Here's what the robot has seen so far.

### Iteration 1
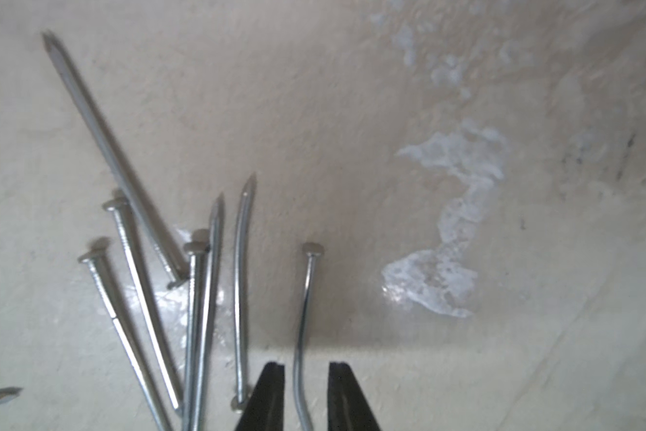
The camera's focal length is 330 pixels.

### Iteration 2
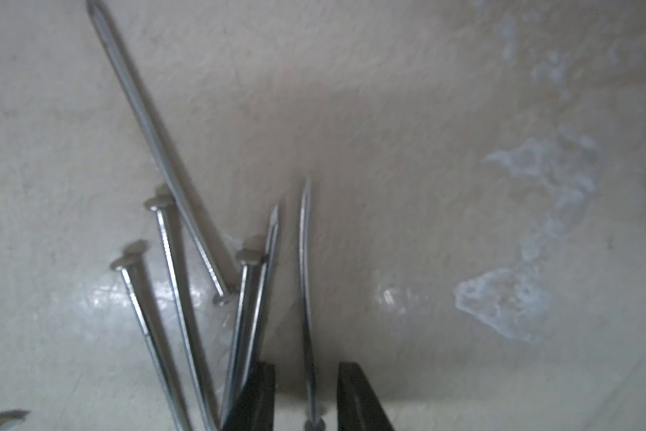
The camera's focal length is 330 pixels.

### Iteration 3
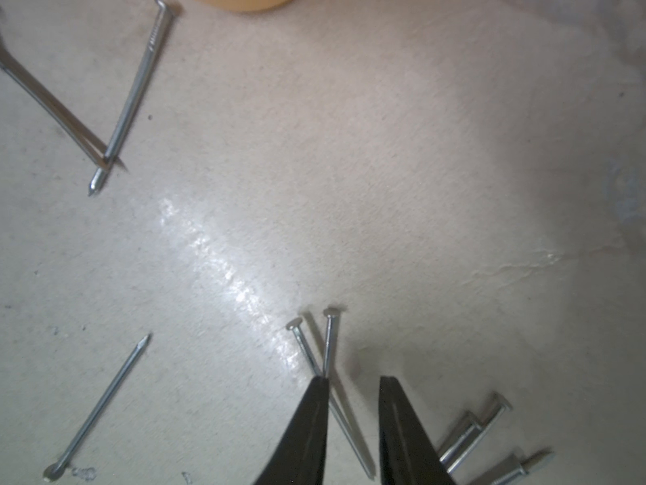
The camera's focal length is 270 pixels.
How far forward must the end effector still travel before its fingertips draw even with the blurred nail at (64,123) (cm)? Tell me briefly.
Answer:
Looks like 5cm.
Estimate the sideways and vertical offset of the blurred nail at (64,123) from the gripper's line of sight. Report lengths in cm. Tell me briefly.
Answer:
The move is 12cm left and 8cm up.
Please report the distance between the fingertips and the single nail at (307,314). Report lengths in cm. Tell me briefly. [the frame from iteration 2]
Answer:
About 2cm straight-line.
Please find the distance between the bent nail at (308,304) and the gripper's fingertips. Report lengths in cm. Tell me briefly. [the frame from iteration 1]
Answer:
About 2cm from the bent nail at (308,304).
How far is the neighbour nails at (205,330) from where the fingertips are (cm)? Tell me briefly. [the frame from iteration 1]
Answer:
About 4cm from the neighbour nails at (205,330).
